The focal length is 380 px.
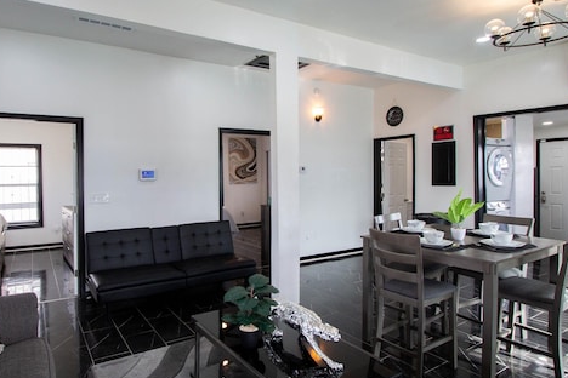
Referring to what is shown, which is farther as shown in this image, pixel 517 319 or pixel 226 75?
pixel 226 75

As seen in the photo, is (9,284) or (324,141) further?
(324,141)

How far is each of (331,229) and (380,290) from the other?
376 centimetres

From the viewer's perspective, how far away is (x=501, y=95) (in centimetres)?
566

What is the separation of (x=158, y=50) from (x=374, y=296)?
376 centimetres

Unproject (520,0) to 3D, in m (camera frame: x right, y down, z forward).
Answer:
(2.30, -1.86, 3.90)

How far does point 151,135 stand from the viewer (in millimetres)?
4708

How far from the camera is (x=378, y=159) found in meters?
7.14

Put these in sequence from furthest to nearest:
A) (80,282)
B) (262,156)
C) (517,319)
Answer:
(262,156) → (80,282) → (517,319)

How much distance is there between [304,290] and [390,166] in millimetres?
3396

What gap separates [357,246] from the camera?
706 cm

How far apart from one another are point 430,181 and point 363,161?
1.19 metres

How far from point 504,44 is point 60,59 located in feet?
15.1

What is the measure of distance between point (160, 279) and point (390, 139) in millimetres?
4943

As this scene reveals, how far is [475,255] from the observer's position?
2666mm

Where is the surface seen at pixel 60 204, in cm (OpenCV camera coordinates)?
(-467, 31, 748)

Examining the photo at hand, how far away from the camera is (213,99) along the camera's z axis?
5204mm

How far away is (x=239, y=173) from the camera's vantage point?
9.76 m

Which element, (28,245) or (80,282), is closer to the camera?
(80,282)

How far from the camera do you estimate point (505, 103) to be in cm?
563

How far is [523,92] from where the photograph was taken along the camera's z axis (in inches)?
216

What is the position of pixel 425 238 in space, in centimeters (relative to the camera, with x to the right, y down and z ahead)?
(110, 39, 306)

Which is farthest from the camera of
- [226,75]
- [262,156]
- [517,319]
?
[262,156]
